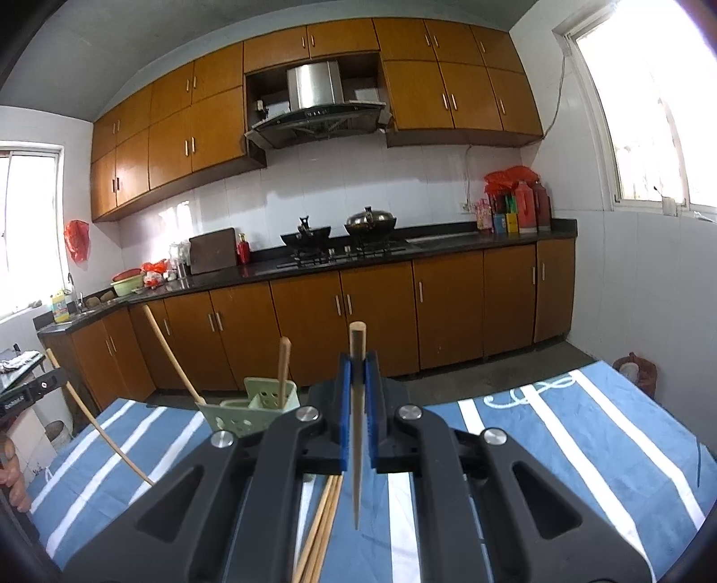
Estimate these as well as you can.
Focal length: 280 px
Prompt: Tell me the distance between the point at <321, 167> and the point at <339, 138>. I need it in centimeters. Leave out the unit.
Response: 25.5

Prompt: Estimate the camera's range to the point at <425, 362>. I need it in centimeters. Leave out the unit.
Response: 154.7

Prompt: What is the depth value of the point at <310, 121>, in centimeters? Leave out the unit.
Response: 134.9

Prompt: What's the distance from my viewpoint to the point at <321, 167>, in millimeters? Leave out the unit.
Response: 1798

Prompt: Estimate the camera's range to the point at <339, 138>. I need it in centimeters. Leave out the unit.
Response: 175.2

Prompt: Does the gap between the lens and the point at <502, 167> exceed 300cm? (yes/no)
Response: No

